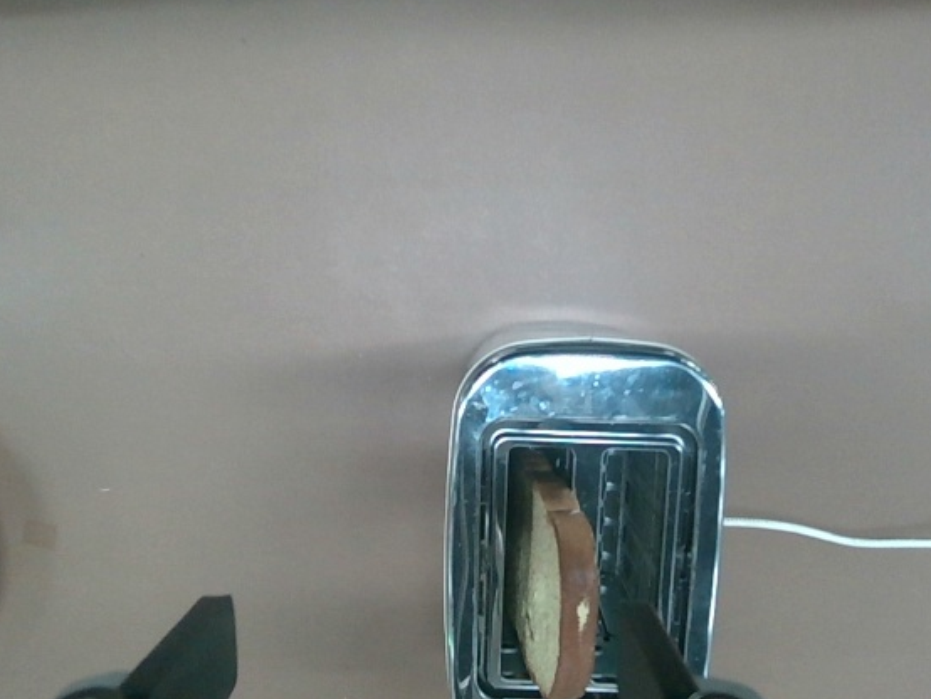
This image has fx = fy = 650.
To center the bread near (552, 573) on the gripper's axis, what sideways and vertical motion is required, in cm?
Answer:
5.0 cm right, then 5.6 cm down
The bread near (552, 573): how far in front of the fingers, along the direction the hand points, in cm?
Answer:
approximately 15.6 cm
